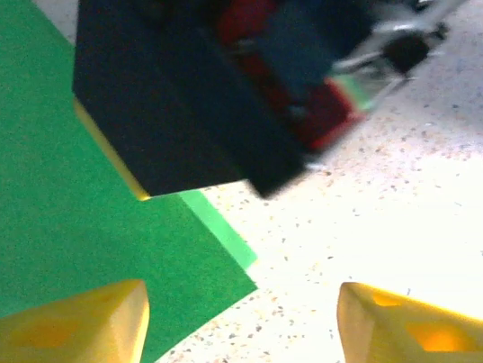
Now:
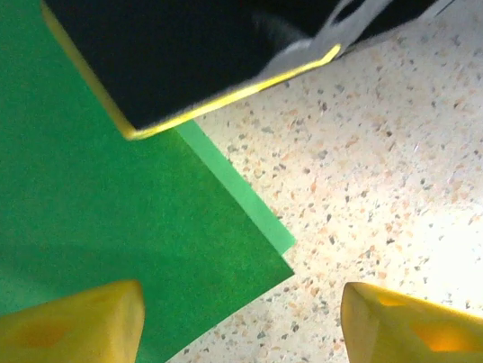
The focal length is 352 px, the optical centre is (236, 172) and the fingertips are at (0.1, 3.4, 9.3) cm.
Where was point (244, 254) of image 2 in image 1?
[219, 273]
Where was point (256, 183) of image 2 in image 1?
[226, 214]
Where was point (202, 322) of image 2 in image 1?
[186, 328]
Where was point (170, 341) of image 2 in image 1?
[159, 344]
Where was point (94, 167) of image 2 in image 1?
[96, 206]
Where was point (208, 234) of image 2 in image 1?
[192, 260]
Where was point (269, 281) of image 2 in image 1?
[239, 293]
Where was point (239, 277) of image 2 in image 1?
[216, 291]
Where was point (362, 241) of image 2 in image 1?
[309, 258]
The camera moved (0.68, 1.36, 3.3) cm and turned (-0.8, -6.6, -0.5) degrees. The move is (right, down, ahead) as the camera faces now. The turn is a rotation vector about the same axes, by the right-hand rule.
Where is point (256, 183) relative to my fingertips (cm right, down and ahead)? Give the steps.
In image 1: (226, 214)
Lens distortion: small
Corrected for the turn = (226, 214) rotated by (0.8, 6.6, 0.5) degrees = (266, 209)
Disparity in y = 209 - 183 = 26 px
Pixels from centre = 209 - 172 = 37 px
Depth = (focal length * move down - pixels from centre * move ahead) / disparity = (352 * 1.36 - 37 * 3.3) / 26 = (478.72 - 122.1) / 26 = 356.62 / 26 = 13.7 cm
Right of the camera = (x - centre x) * depth / focal length = (256 - 236) * 13.7 / 352 = 0.8 cm
Down from the camera = (y - centre y) * depth / focal length = (183 - 172) * 13.7 / 352 = 0.4 cm
Offset = (right, down, depth) - fingertips = (0.8, 0.4, 13.7) - (0.1, 3.4, 9.3) = (0.7, -3.0, 4.4) cm
Between the fingers? no
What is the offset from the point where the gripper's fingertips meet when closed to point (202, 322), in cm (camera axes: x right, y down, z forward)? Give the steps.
In image 1: (186, 328)
Lens distortion: small
Corrected for the turn = (186, 328) rotated by (0.8, 6.6, 0.5) degrees = (226, 320)
Disparity in x = 226 - 202 = 24 px
Pixels from centre = 226 - 236 = -10 px
Depth = (focal length * move right - pixels from centre * move ahead) / disparity = (352 * 0.68 - (-10) * 3.3) / 24 = (239.36 - (-33)) / 24 = 272.36 / 24 = 11.3 cm
Right of the camera = (x - centre x) * depth / focal length = (202 - 236) * 11.3 / 352 = -1.1 cm
Down from the camera = (y - centre y) * depth / focal length = (322 - 172) * 11.3 / 352 = 4.8 cm
Offset = (right, down, depth) - fingertips = (-1.1, 4.8, 11.3) - (0.1, 3.4, 9.3) = (-1.2, 1.4, 2.0) cm
Between the fingers? no
